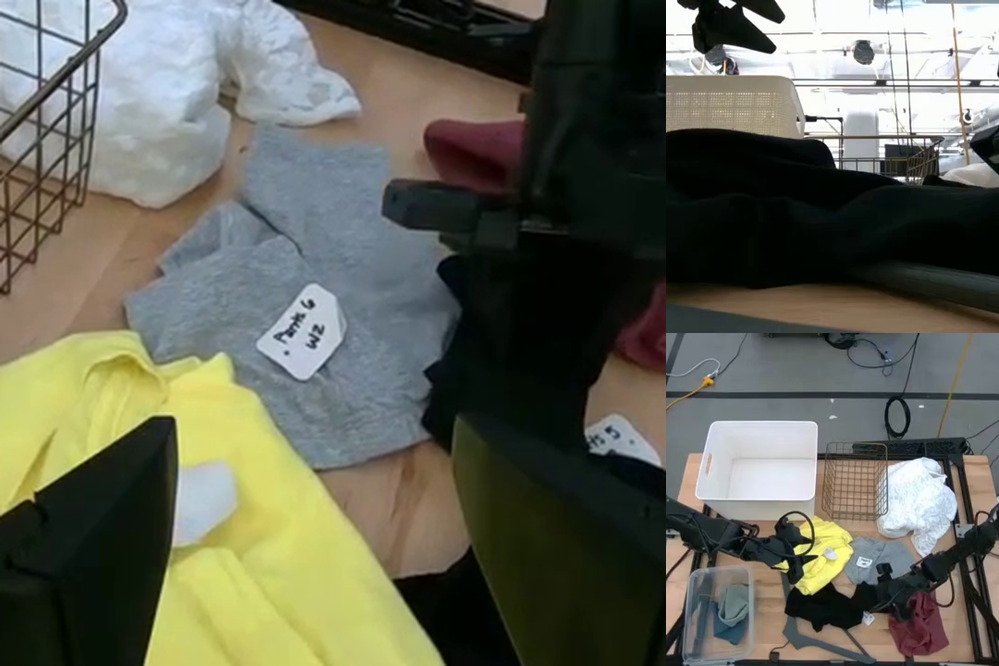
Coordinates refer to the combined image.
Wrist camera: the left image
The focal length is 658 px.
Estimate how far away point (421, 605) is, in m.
0.27
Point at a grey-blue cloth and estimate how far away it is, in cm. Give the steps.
Position in the image: (304, 326)
Endpoints: (213, 211), (421, 372)
Apparent span = √((421 − 213)² + (372 − 211)²) = 263 px
Real span ≈ 14.9 cm
Distance from the camera = focal length × real span / apparent span = 658 × 14.9 / 263 = 37.3 cm
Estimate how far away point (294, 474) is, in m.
0.29
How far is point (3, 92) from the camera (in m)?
0.37
